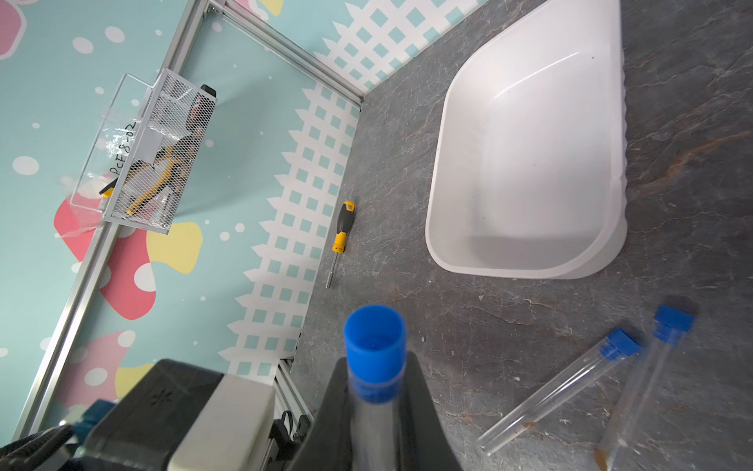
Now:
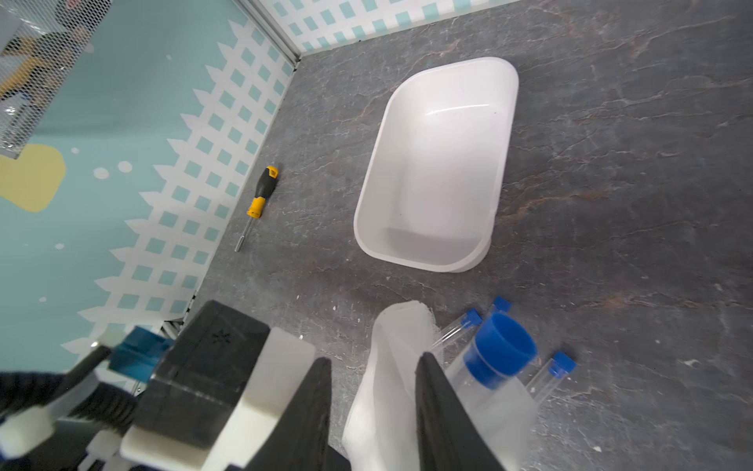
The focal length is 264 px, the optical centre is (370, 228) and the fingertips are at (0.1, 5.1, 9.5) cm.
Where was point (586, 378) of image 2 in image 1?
out of view
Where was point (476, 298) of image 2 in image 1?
[622, 313]
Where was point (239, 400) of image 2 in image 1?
[169, 463]
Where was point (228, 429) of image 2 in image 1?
out of view
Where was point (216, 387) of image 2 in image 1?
[144, 454]
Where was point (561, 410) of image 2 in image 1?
out of view
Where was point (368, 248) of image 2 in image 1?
[447, 263]
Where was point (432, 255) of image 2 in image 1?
[535, 259]
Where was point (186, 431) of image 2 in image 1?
out of view
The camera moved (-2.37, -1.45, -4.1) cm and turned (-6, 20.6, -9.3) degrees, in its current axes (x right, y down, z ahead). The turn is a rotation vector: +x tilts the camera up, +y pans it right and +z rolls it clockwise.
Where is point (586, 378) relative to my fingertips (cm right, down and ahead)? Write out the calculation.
In image 1: out of view, so can't triangulate
Depth ≈ 23.1 cm
Right of the camera ≈ 19.0 cm
Down from the camera ≈ 12.3 cm
From the fingertips = (right, down, depth) - fingertips = (19.0, 12.3, 23.1) - (0.1, 5.1, 9.5) = (18.9, 7.2, 13.6) cm
If I closed now, would that point be between the fingertips? no
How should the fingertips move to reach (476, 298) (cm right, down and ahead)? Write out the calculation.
In image 1: (622, 313)
Lens distortion: small
With the camera's turn undone = (622, 313) rotated by (6, -20.6, 9.3) degrees = (468, 293)
Parallax in x = 468 - 476 = -8 px, too small to triangulate
Depth ≈ 29.5 cm
Right of the camera ≈ 11.9 cm
Down from the camera ≈ 7.4 cm
From the fingertips = (right, down, depth) - fingertips = (11.9, 7.4, 29.5) - (0.1, 5.1, 9.5) = (11.8, 2.3, 20.0) cm
If I closed now, would that point be between the fingertips? no
